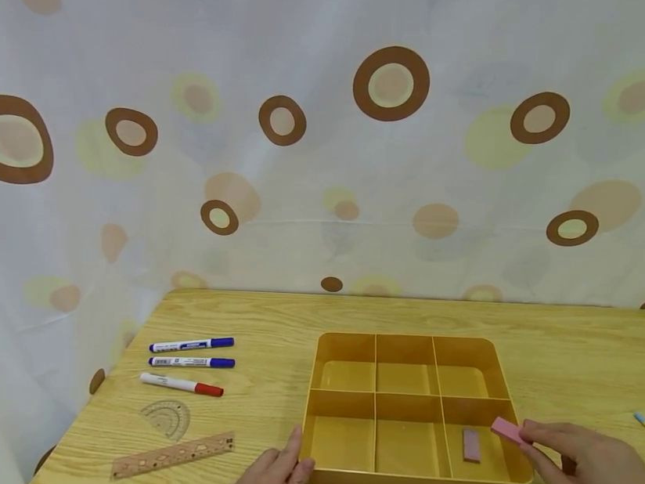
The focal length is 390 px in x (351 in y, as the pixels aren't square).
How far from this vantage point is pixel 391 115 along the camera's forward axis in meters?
0.55

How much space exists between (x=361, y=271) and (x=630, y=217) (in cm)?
44.1

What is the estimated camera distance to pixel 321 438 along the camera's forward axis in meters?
0.52

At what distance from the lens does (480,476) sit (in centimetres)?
45.7

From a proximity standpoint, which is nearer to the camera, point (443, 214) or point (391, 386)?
point (391, 386)

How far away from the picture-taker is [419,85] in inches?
20.45

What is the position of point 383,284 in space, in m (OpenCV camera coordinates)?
(0.120, 0.092, 0.748)

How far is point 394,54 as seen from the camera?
1.635 feet

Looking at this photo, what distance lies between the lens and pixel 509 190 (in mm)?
593

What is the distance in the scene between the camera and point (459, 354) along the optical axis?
54.1cm

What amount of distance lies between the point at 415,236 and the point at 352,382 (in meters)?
0.29

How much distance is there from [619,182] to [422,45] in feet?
1.18

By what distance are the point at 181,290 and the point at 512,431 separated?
0.66 metres

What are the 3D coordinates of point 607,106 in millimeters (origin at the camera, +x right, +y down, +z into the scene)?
(369, -194, 499)

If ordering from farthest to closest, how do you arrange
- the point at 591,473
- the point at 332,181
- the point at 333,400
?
the point at 332,181, the point at 333,400, the point at 591,473

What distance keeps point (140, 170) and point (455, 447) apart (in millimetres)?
626

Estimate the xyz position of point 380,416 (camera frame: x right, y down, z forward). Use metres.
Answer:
(0.082, 0.272, 0.533)

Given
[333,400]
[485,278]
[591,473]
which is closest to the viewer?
[591,473]

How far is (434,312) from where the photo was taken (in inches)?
27.85

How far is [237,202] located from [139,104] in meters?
0.21

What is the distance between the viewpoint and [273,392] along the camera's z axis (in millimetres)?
594

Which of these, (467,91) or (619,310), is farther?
(619,310)
